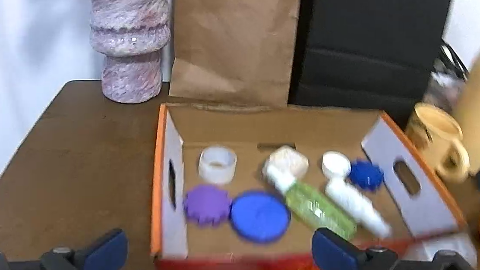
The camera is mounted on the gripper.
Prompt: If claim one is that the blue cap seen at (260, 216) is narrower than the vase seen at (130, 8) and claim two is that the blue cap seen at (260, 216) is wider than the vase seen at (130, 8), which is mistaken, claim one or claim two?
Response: Claim two

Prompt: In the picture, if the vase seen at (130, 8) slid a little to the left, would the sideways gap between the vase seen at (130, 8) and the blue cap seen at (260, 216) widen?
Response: Yes

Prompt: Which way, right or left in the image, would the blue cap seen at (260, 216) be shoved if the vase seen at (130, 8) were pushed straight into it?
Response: Right

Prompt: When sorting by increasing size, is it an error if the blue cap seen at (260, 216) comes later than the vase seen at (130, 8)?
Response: Yes

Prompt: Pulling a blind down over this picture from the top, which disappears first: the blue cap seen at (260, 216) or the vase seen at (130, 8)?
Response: The vase

